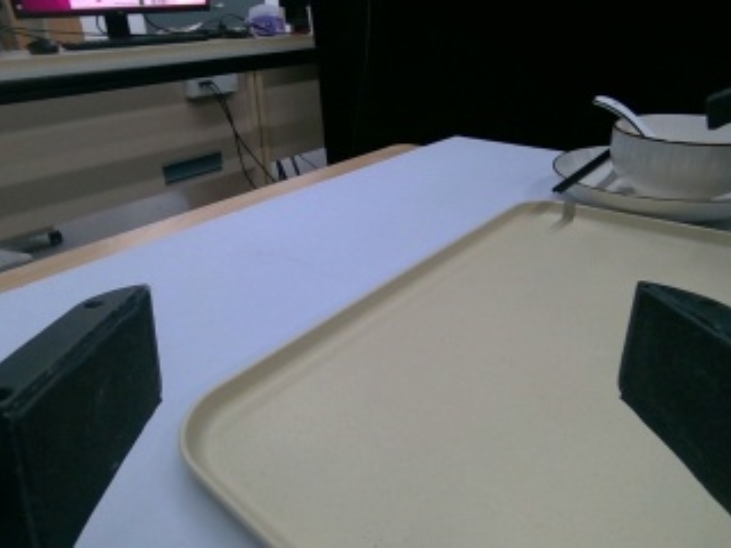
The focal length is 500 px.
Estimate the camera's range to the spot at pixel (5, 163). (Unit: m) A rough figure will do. 1.13
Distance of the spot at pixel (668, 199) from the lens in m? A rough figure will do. 0.40
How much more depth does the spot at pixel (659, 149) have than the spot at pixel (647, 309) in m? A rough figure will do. 0.31
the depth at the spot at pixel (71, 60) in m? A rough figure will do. 1.01
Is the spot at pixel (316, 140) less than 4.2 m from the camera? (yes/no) Yes.
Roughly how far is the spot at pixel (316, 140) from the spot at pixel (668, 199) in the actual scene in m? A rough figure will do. 1.47
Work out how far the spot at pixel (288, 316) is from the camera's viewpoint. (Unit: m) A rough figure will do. 0.31
